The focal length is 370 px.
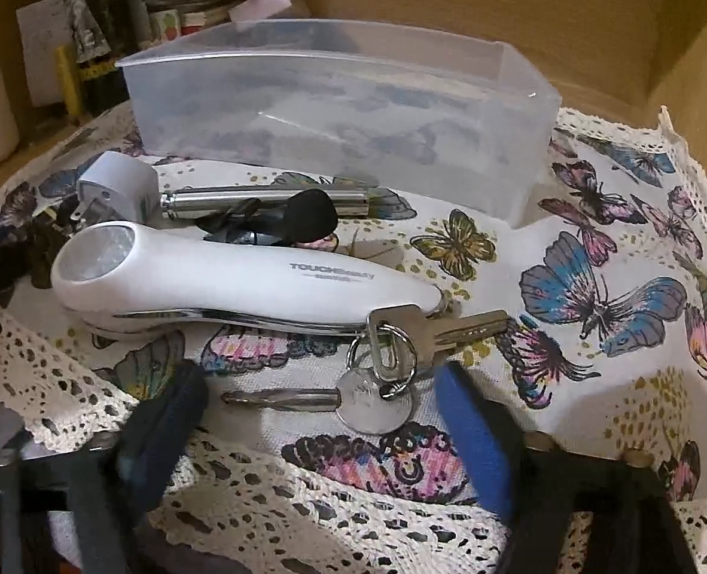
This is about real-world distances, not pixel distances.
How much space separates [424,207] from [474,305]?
0.065 m

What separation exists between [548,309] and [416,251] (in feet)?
0.220

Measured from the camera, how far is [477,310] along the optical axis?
0.484 ft

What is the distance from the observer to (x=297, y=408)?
4.51 inches

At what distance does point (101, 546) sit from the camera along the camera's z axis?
4.0 centimetres

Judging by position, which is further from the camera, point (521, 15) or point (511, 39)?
point (511, 39)

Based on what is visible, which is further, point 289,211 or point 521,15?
point 521,15

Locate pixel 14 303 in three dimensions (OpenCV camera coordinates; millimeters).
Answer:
(-172, 10, 129)

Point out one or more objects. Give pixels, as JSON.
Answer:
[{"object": "empty clear plastic box", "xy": [341, 112]}]

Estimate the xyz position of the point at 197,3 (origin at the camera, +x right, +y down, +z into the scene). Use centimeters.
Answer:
(-15.3, -29.1, 27.0)

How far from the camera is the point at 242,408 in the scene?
0.113 meters

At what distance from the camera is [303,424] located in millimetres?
111

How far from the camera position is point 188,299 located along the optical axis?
11.4 centimetres

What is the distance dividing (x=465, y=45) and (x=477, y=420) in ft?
0.915

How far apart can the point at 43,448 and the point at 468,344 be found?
16.4 centimetres

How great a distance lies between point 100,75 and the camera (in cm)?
26.7

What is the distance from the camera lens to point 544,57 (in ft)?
1.036

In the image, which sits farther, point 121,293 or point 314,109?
point 314,109
